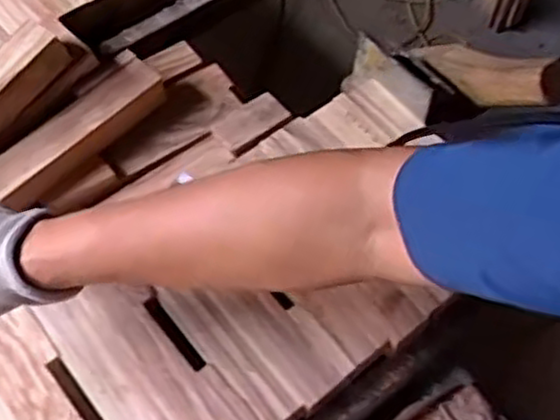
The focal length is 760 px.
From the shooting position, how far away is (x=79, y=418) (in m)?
0.66

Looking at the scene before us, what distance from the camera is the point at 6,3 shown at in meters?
0.89

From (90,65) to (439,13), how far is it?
1388 millimetres

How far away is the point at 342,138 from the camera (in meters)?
0.80

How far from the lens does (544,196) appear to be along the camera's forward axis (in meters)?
0.35

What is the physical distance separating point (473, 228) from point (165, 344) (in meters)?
0.38

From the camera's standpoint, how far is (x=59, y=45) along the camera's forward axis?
0.79 meters

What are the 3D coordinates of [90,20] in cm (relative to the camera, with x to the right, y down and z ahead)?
(-22.5, -22.6, 91.0)

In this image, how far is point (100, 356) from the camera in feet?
2.23

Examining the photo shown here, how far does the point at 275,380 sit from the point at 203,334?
3.06 inches

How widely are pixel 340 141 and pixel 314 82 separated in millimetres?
1001

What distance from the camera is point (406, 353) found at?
725 millimetres

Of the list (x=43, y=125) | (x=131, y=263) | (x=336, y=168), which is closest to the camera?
(x=336, y=168)

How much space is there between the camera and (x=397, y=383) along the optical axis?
0.72 m

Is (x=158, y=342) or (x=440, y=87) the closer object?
(x=158, y=342)

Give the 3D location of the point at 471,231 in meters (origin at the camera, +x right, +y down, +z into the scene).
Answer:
(0.099, 0.011, 0.393)

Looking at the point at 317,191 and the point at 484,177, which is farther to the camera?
the point at 317,191

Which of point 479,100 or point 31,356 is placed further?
point 479,100

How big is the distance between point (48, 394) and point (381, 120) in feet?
1.40

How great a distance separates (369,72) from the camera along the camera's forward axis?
0.84 m

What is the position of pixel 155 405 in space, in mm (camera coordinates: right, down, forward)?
(-107, 169, 662)

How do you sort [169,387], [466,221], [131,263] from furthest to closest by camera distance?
[169,387] → [131,263] → [466,221]

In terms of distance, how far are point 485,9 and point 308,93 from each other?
21.56 inches
